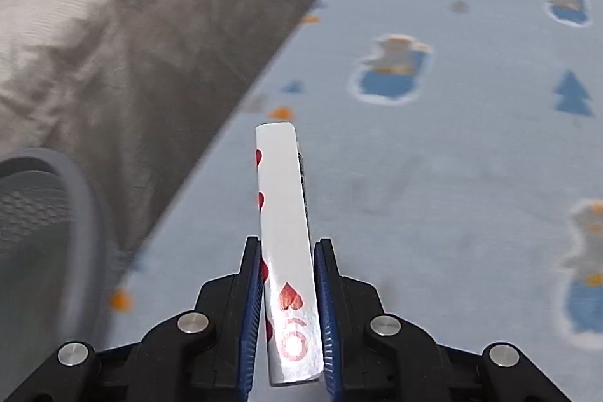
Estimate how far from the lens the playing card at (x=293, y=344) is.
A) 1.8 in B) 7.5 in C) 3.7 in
C) 3.7 in
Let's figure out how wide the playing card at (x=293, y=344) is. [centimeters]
1.4 cm.
